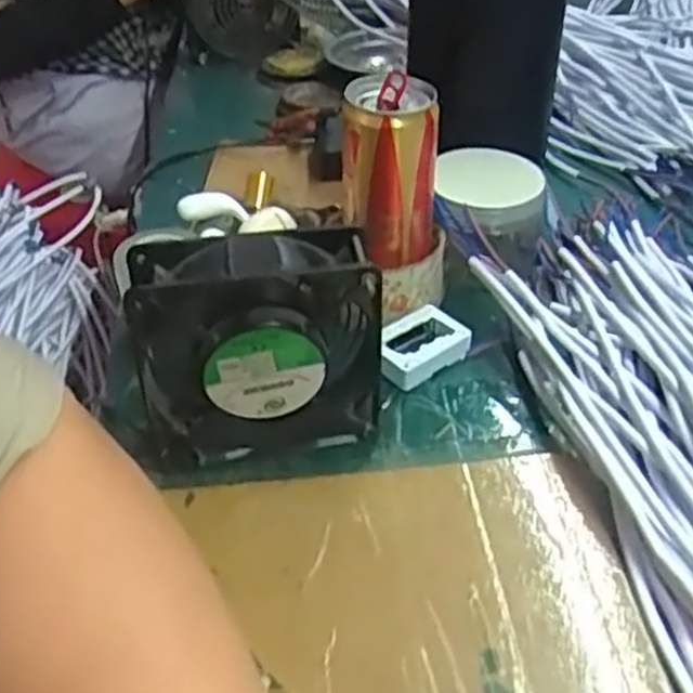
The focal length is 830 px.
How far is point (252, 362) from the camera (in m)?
0.413
